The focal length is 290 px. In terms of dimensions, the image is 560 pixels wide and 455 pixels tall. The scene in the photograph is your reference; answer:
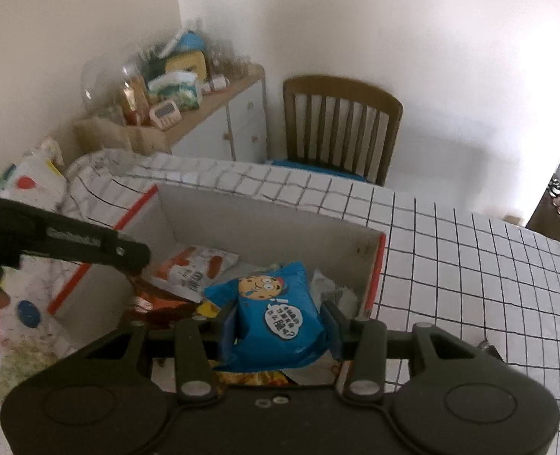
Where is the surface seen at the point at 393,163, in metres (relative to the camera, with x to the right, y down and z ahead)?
(0.453, -0.259, 1.068)

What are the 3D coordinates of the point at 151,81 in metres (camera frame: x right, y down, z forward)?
(-0.379, -0.436, 0.702)

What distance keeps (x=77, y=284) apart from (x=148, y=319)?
0.275 ft

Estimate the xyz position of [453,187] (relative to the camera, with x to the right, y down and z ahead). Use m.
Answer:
(0.721, -0.174, 1.027)

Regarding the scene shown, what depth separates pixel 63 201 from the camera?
44.7 centimetres

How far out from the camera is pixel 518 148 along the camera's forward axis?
79.2 cm

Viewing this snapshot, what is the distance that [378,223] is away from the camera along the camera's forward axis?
413 millimetres

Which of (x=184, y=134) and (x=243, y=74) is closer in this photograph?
(x=184, y=134)

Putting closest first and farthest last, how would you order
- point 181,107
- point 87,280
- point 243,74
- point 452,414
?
point 452,414, point 87,280, point 181,107, point 243,74

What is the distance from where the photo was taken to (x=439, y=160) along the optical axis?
0.979 m

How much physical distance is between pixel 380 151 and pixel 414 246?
663mm

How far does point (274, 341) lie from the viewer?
0.111 m

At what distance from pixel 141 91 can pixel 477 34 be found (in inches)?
40.37

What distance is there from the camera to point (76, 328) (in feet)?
0.755

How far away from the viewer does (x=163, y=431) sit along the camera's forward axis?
1.58 inches

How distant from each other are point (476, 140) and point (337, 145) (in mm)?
560

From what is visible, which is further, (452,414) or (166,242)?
(166,242)

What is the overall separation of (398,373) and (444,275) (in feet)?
0.517

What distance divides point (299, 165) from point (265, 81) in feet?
1.188

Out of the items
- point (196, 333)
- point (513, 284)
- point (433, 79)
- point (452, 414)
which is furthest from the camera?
point (433, 79)

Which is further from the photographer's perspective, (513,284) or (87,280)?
(513,284)

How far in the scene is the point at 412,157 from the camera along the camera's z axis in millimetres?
1018

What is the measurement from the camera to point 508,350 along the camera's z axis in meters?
0.247
